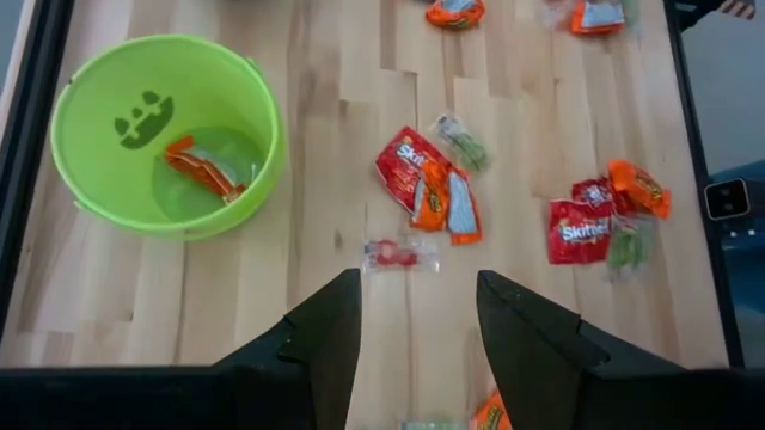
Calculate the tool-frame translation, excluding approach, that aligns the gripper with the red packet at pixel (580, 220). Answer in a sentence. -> In gripper coordinates, pointing the fingers straight at the red packet at pixel (580, 220) calls for a shift of 0.202 meters to the right and 0.091 meters down.
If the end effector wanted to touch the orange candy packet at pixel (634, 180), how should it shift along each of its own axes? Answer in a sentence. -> Using the gripper's own axes, the move from the fingertips to the orange candy packet at pixel (634, 180) is 0.275 meters to the right, 0.055 meters down and 0.336 meters forward.
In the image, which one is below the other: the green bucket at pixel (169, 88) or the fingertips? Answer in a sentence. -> In the image, the fingertips are below the green bucket at pixel (169, 88).
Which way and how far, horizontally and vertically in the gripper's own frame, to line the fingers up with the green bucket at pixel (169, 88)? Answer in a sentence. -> The sideways and vertical offset from the gripper's axis to the green bucket at pixel (169, 88) is 0.196 meters to the left and 0.048 meters up.
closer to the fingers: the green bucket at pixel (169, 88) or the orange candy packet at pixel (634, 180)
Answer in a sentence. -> If you compare the green bucket at pixel (169, 88) and the orange candy packet at pixel (634, 180), the one nearest the gripper jaws is the green bucket.
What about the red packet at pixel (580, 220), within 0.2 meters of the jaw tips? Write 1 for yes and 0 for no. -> 0
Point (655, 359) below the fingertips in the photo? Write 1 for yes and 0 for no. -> 1.
